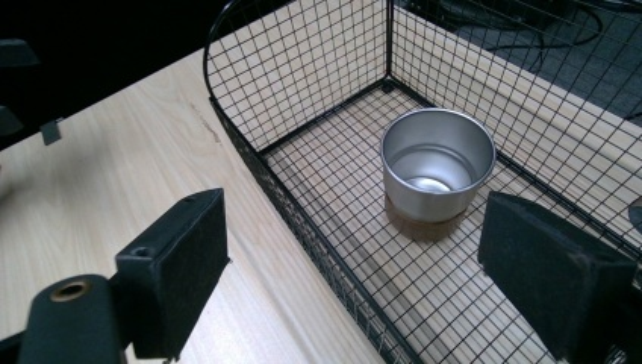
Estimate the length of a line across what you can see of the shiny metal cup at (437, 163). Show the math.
Real span ≈ 8.5 cm
Endpoints: (437, 109), (437, 222)
Span in pixels = 222 - 109 = 113 px
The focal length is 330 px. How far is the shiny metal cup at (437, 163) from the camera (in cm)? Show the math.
Distance from the camera = focal length * real span / span in pixels = 330 * 8.5 / 113 = 24.8 cm
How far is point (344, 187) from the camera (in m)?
0.329
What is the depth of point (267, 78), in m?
0.447
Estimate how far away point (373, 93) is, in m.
0.396
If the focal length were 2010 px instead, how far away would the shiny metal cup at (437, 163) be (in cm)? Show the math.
Distance from the camera = focal length * real span / span in pixels = 2010 * 8.5 / 113 = 151.2 cm
